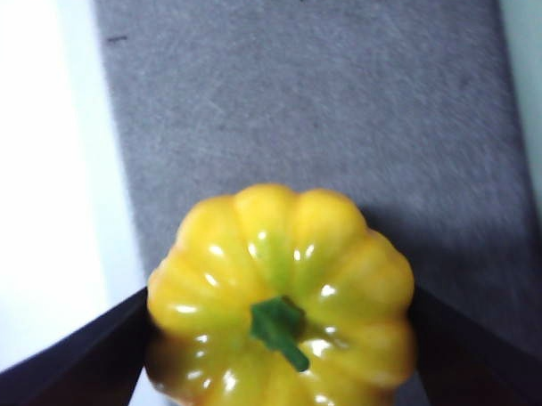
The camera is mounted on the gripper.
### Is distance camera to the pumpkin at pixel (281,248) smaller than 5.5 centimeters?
no

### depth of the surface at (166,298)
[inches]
3.9 inches

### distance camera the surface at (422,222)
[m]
0.154 meters

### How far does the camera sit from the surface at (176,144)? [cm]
16.3 centimeters

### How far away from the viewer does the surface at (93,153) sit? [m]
0.167 meters

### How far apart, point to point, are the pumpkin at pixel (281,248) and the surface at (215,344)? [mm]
27 millimeters

